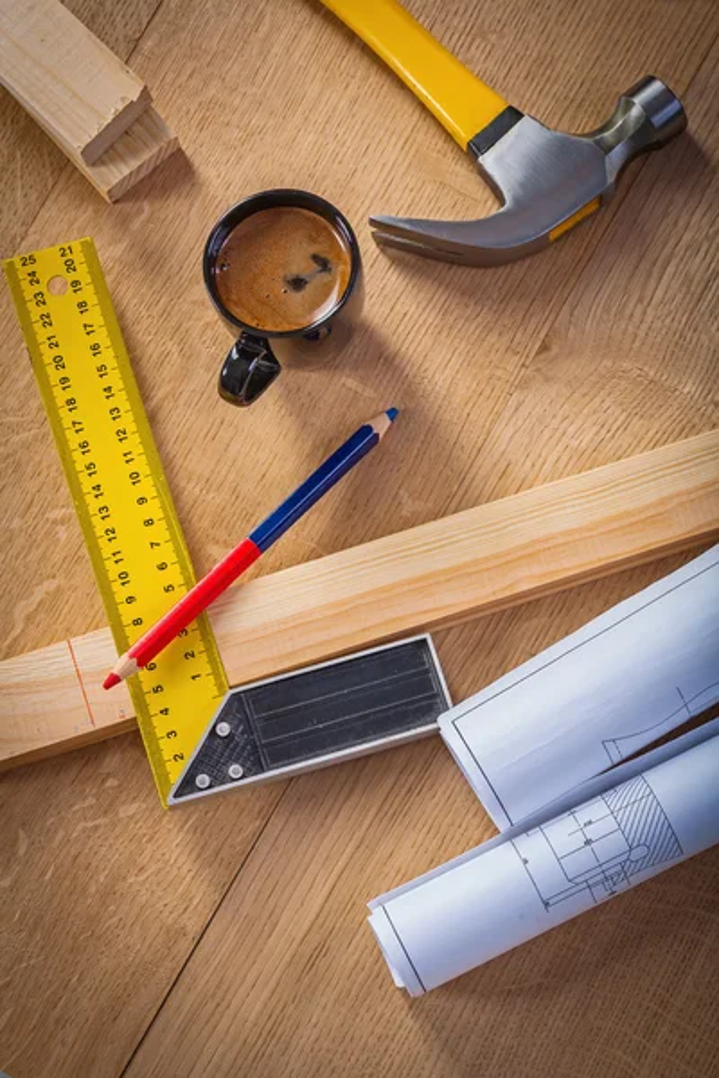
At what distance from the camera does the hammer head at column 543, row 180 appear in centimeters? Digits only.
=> 72.7
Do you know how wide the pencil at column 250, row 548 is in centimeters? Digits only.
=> 0.9
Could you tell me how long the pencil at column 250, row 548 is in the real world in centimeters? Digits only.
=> 17.0
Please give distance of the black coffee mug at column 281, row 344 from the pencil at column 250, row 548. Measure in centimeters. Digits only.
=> 9.1
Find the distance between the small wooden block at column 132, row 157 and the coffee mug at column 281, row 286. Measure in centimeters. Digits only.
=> 9.6
